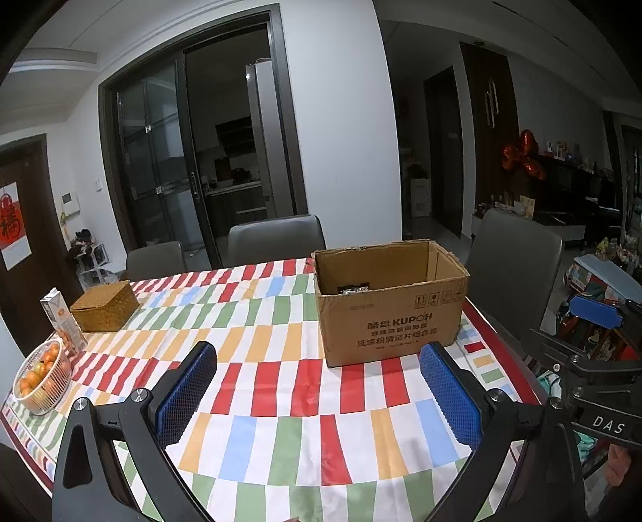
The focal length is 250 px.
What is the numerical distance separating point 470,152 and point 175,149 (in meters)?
2.722

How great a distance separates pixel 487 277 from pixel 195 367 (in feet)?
3.105

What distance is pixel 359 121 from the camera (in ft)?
4.051

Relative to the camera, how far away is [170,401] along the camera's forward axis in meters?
0.067

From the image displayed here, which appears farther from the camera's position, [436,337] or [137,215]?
[137,215]

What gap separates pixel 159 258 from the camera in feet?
2.872

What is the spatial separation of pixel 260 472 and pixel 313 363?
212 millimetres

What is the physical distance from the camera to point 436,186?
3120 mm

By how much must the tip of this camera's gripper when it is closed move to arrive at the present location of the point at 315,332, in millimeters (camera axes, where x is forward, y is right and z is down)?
(353, -5, 84)

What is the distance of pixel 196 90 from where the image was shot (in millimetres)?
2638

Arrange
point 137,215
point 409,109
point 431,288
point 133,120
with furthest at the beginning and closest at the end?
1. point 409,109
2. point 137,215
3. point 133,120
4. point 431,288

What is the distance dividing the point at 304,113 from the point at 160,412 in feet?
4.948

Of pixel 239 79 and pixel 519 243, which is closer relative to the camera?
pixel 519 243

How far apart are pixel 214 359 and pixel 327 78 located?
1544 mm

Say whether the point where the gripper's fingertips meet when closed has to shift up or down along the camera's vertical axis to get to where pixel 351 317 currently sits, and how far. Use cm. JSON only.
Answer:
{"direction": "down", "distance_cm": 2.7}

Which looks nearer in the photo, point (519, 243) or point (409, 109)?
point (519, 243)

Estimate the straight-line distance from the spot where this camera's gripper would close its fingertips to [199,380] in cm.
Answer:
6.6

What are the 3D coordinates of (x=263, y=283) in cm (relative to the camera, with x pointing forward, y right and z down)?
(69.6, -15.6, 2.9)

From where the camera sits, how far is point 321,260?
454mm

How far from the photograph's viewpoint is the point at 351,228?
155.5 centimetres

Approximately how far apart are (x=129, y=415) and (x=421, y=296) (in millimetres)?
345

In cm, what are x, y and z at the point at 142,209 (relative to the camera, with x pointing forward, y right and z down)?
(158.0, -142.0, -51.2)

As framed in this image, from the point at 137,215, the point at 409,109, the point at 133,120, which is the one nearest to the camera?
the point at 133,120

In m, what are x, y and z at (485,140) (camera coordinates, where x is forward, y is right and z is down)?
(1.797, 1.690, -1.340)

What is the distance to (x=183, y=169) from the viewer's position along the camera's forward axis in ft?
4.787

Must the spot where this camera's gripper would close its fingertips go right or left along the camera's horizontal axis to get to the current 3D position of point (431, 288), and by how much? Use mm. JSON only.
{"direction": "right", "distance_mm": 159}

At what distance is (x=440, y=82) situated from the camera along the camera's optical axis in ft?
6.952
